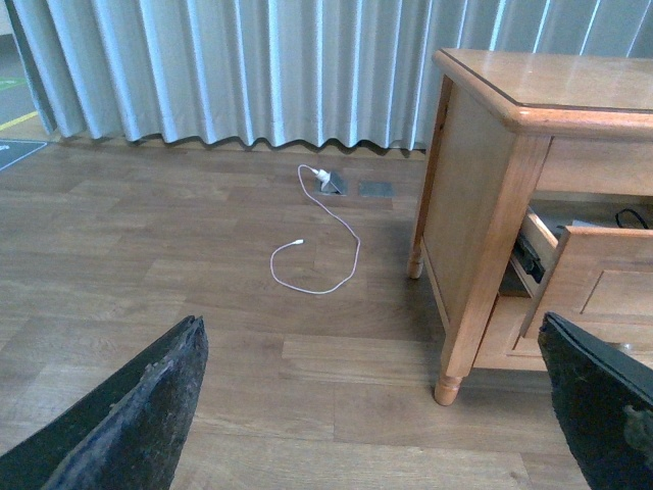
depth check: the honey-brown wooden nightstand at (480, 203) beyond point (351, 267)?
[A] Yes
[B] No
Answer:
B
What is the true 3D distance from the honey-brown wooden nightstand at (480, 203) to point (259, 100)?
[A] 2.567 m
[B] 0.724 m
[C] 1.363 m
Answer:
C
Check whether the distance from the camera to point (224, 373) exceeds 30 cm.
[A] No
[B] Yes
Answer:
B
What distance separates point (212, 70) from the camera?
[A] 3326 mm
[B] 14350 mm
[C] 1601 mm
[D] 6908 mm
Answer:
C
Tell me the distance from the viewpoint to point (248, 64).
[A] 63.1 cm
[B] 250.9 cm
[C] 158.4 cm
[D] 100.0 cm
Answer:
C
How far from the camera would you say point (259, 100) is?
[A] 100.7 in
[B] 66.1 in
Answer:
B
